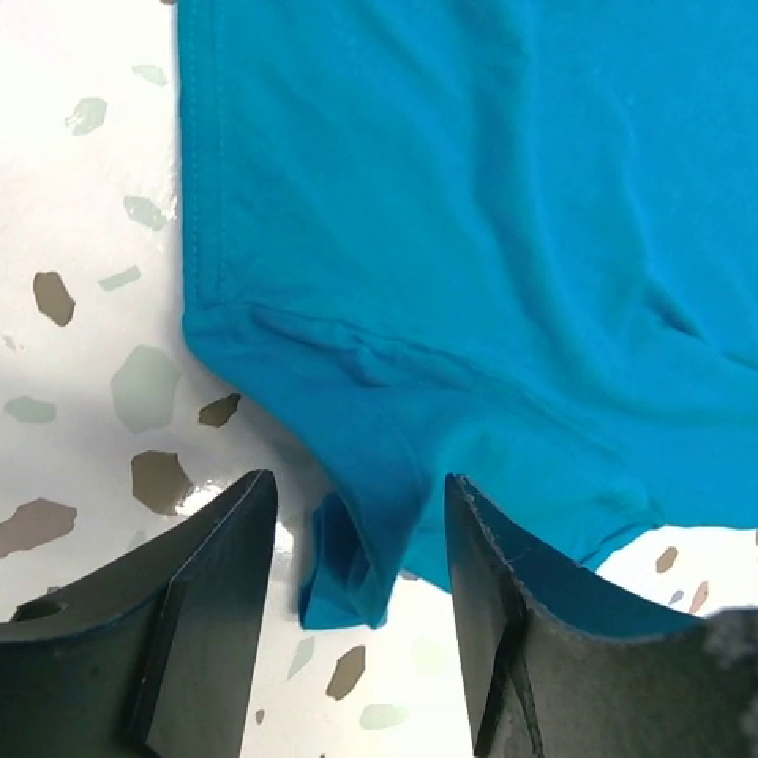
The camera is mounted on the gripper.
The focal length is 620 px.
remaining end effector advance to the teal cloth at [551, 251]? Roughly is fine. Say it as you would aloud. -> Ten centimetres
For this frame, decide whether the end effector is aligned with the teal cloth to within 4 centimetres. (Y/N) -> N
